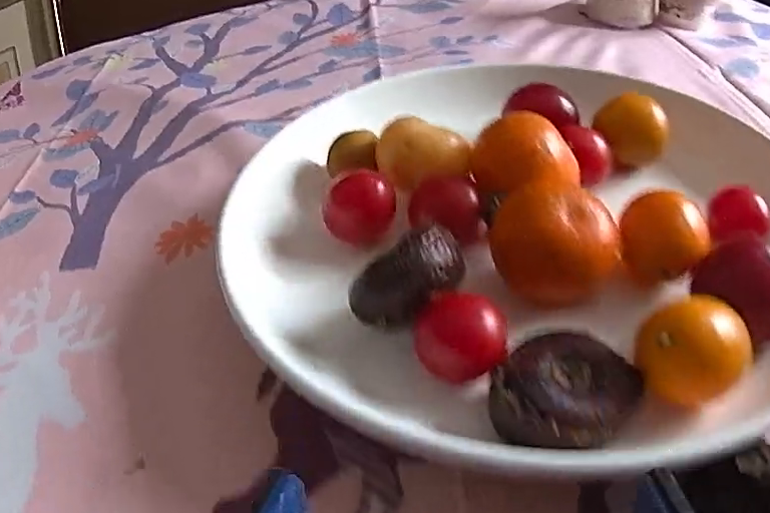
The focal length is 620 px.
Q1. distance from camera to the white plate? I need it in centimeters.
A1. approx. 23.0 cm

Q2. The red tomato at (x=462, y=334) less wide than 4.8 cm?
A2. yes

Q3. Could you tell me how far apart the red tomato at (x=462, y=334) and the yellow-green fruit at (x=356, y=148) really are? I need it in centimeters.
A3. approx. 12.1 cm

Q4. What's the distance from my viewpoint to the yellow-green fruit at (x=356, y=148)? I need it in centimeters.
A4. approx. 26.3 cm

